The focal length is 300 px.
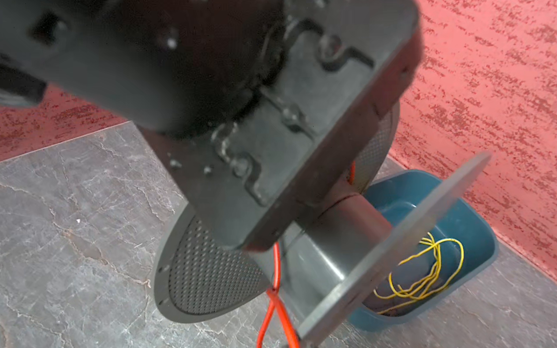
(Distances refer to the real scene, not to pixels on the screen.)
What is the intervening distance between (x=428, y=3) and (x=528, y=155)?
0.848 feet

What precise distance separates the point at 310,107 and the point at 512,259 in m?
0.537

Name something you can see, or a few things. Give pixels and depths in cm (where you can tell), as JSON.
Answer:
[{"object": "red cables", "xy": [285, 321]}, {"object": "perforated flange", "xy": [204, 279], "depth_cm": 16.8}]

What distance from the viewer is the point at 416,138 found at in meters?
0.550

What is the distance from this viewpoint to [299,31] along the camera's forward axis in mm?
74

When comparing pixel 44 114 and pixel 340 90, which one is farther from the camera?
pixel 44 114

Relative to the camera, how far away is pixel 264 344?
32.3 centimetres

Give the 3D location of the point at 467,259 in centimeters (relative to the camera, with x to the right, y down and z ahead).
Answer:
(26.7, 11.4, 40.0)

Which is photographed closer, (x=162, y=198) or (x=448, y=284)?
(x=448, y=284)

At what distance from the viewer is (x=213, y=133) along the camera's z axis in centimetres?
7.9

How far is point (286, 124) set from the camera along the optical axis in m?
0.069

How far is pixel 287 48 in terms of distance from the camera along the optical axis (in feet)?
0.243

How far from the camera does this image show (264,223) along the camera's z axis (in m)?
0.068

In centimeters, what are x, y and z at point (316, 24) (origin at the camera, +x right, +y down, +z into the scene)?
(0.9, -3.2, 7.1)

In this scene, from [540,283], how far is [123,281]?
57.9 cm

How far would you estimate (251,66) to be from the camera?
6.9cm

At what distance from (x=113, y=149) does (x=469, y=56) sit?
56.5 centimetres

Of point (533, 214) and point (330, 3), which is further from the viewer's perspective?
point (533, 214)
